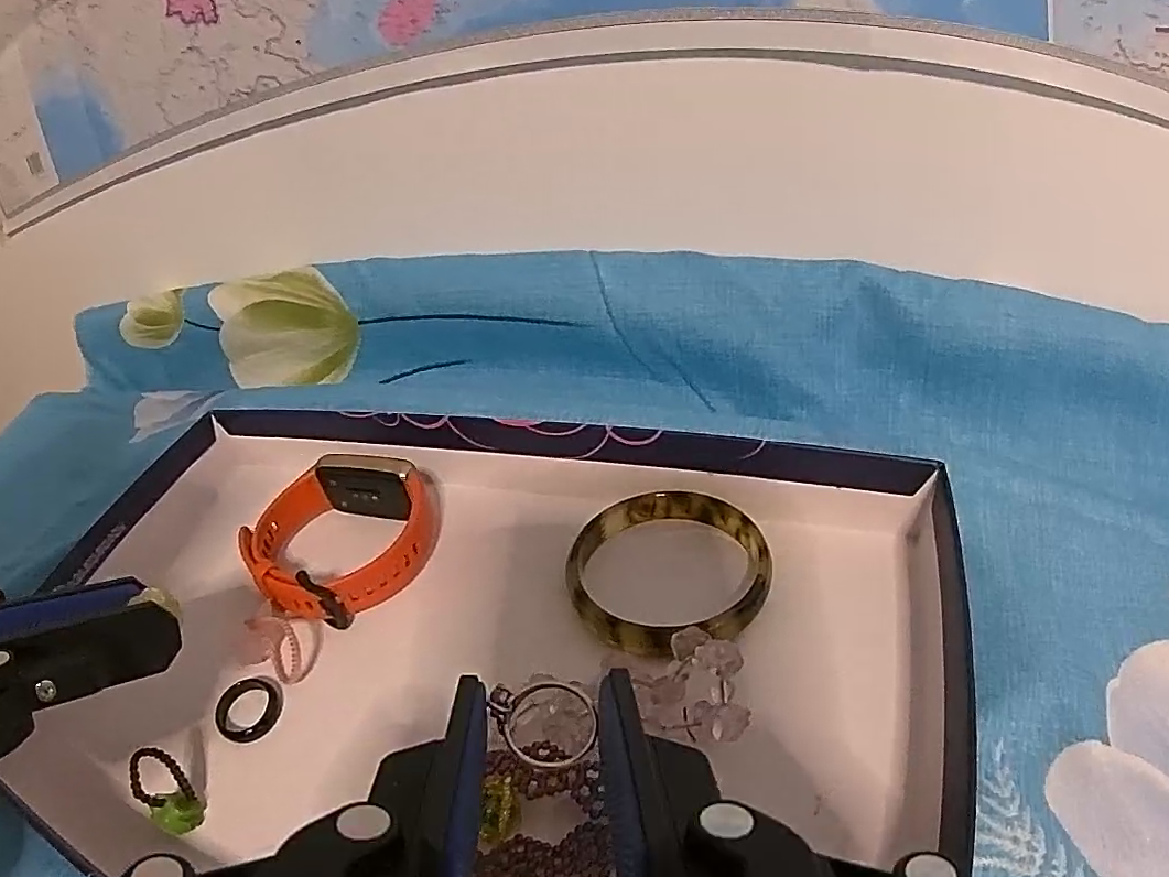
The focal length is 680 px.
### Determine whether the orange watch is narrower than 4.3 cm.
Options: No | Yes
No

### The small green pendant @ [182, 814] and the green flower @ [287, 326]: which one is nearer to the camera?
Options: the green flower | the small green pendant
the small green pendant

### please estimate depth for the orange watch
Options: 5.3 cm | 23.6 cm | 11.2 cm | 2.5 cm
23.6 cm

